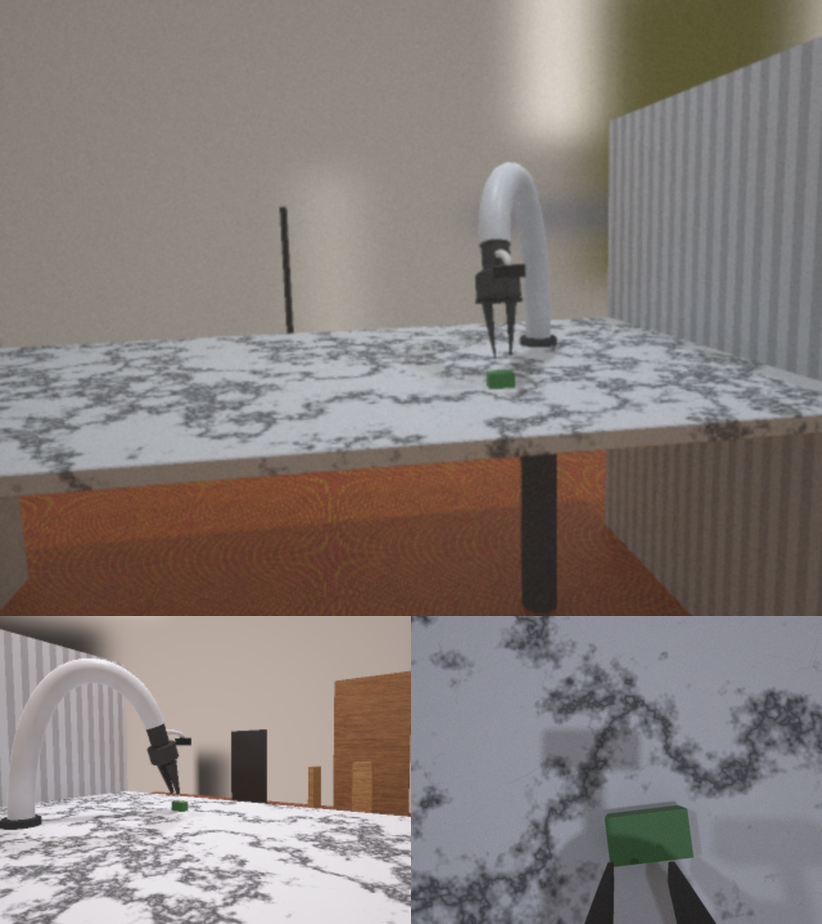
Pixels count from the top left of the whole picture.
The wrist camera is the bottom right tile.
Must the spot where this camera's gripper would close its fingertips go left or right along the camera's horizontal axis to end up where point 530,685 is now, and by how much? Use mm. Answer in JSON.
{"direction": "left", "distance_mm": 69}

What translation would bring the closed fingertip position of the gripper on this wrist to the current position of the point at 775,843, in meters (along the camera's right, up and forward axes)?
(0.090, 0.001, 0.051)

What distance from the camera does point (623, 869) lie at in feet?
0.633

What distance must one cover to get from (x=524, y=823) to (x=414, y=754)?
8.8cm

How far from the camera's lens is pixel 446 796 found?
19.8cm

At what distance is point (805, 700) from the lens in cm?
19.6

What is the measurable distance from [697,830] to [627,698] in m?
0.097

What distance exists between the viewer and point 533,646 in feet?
0.663

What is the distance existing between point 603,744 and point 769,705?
11.1 centimetres

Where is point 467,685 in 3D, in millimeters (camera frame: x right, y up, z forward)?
(-100, 57, 202)

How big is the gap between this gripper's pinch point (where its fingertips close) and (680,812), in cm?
4.3

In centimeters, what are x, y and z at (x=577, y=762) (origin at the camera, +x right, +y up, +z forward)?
(-2.5, 0.5, 19.7)

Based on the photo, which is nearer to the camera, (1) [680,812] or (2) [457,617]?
(1) [680,812]

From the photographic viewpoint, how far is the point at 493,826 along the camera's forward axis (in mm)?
197

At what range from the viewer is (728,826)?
0.193m

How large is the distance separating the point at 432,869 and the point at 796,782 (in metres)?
0.243

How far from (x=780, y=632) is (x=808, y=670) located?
0.102ft

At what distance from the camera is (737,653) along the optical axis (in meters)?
0.198

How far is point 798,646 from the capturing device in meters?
0.197

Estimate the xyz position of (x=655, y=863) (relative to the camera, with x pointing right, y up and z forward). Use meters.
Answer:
(0.025, -0.060, 0.193)

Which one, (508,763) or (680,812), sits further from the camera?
(508,763)

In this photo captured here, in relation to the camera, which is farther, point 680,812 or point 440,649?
point 440,649

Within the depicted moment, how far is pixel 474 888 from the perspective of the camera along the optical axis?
0.639 ft

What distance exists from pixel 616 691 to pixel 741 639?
9.0 centimetres
